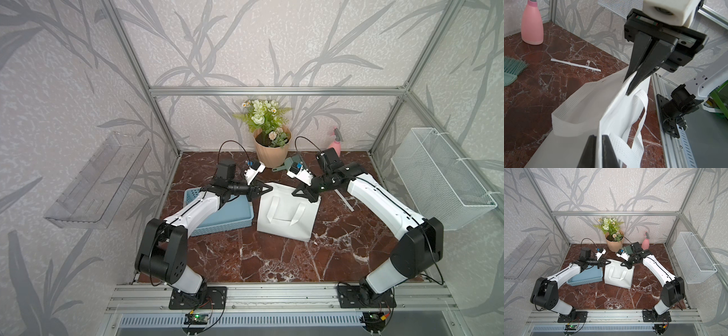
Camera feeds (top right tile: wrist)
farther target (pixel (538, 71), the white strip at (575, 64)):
The white strip at (575, 64)
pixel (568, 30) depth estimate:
688 mm
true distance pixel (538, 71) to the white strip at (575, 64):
156 mm
